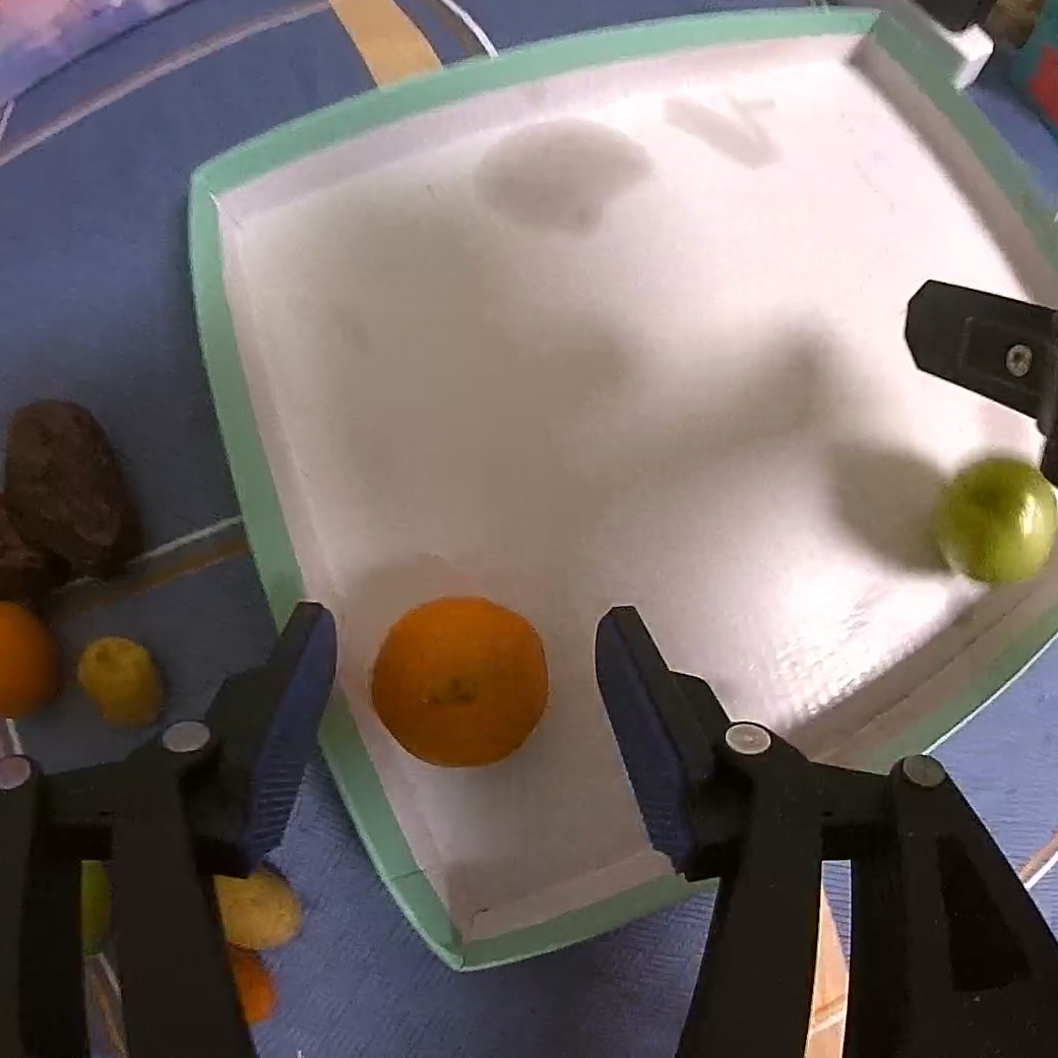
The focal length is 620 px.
Input: Tap the orange located at <458, 678> on its side farthest from the small yellow fruit located at <123, 678>. Does it scoot left or right as the camera sees it?
Output: left
Input: One statement says the tray located at <221, 348> is right of the image centre; another says it is left. Which should be rejected, the first or the second?
Output: the first
Input: Going by the picture, should the small yellow fruit located at <123, 678> be shifted left or right to make it less off-centre?
Output: right
Input: If this photo were printed on thin paper and viewed from the back against a light, which side would the tray located at <221, 348> be on, left or right?
Output: right
